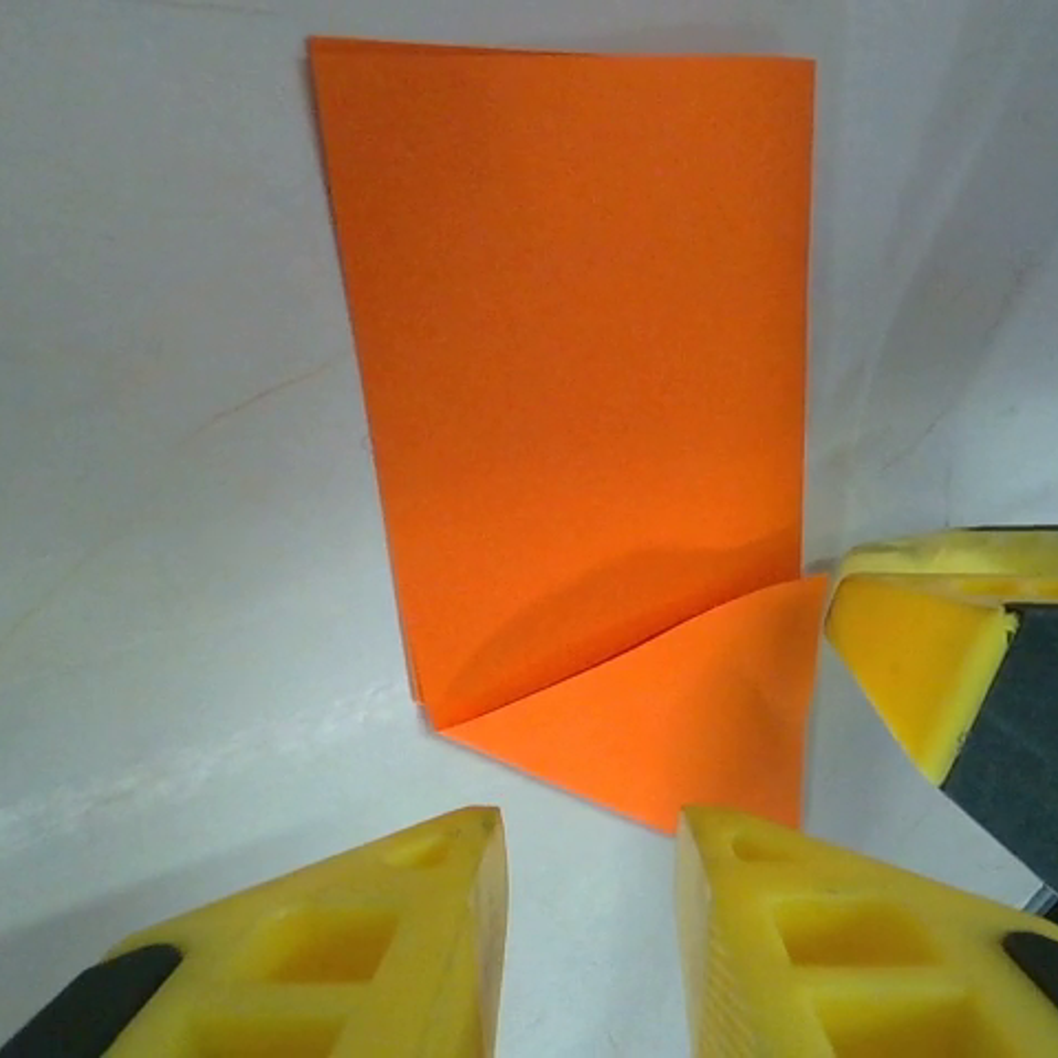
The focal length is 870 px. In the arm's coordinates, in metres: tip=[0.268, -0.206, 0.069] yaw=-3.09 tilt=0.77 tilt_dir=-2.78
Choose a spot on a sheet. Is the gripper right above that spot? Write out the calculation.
Sheet: at (576, 375)
Going straight down, the gripper lands at: (349, 696)
Gap right in the image: about 0.045 m
Gap up in the image: about 0.047 m
Image right, in the arm's axes = (cos(yaw), sin(yaw)) = (cos(-3.09), sin(-3.09)) = (-0.999, -0.052)
Image up, in the arm's axes = (-sin(yaw), cos(yaw)) = (0.052, -0.999)
Move = gap right * image right + gap up * image up = 0.045 * (-0.999, -0.052) + 0.047 * (0.052, -0.999) = (-0.043, -0.049) m
New position = tip + move = (0.268, -0.206) + (-0.043, -0.049) = (0.225, -0.255) m
Distance to move = sqrt((-0.043)^2 + (-0.049)^2) = 0.065 m
Lined up (within 0.02 m)? 0.065 >= 0.02, so no
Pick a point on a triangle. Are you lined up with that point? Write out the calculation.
Triangle: at (675, 717)
Going straight down, the gripper lands at: (349, 696)
Gap right in the image: about 0.073 m
Gap up in the image: about -0.027 m
Image right, in the arm's axes = (cos(yaw), sin(yaw)) = (cos(-3.09), sin(-3.09)) = (-0.999, -0.052)
Image up, in the arm's axes = (-sin(yaw), cos(yaw)) = (0.052, -0.999)
Move = gap right * image right + gap up * image up = 0.073 * (-0.999, -0.052) + (-0.027) * (0.052, -0.999) = (-0.074, 0.023) m
New position = tip + move = (0.268, -0.206) + (-0.074, 0.023) = (0.194, -0.183) m
Distance to move = sqrt((-0.074)^2 + 0.023^2) = 0.077 m
Lined up (within 0.02 m)? 0.077 >= 0.02, so no
